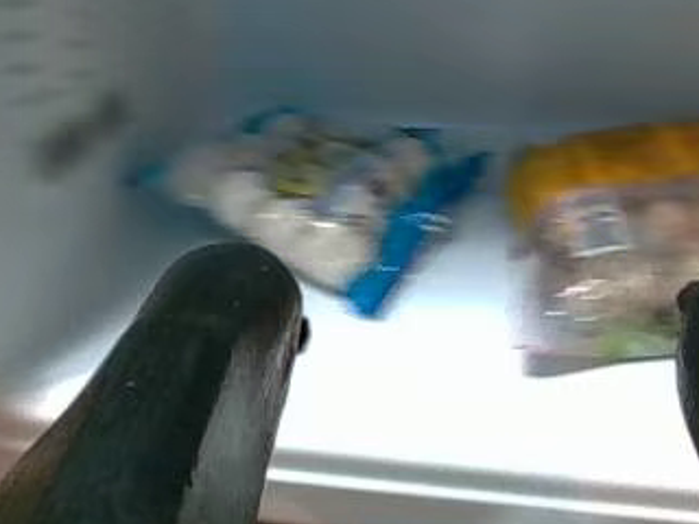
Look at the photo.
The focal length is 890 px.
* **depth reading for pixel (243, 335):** 8.2 centimeters
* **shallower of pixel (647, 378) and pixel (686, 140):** pixel (647, 378)
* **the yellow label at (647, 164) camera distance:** 33.4 centimeters
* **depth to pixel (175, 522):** 6.3 centimeters
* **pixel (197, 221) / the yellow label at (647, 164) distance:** 18.1 centimeters
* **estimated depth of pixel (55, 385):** 30.0 centimeters
